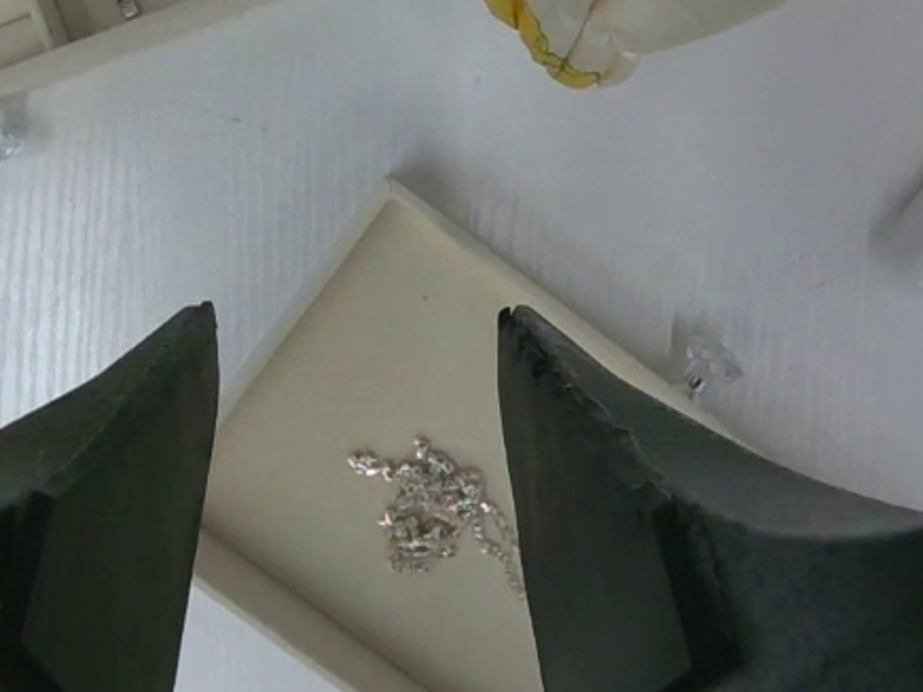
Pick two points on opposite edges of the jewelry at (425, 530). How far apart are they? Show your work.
Actual size ~ 3.6 cm
Edge pixels: (389, 545), (493, 503)
Apparent size = sqrt((493 - 389)**2 + (545 - 503)**2) = 112 px
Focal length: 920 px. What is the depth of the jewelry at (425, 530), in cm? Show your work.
Depth = focal length * actual size / apparent size = 920 * 3.6 / 112 = 29.6 cm
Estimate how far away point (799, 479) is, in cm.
8.1
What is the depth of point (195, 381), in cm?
12.7
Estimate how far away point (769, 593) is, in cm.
5.0
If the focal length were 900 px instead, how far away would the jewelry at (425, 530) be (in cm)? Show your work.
Depth = focal length * actual size / apparent size = 900 * 3.6 / 112 = 28.9 cm
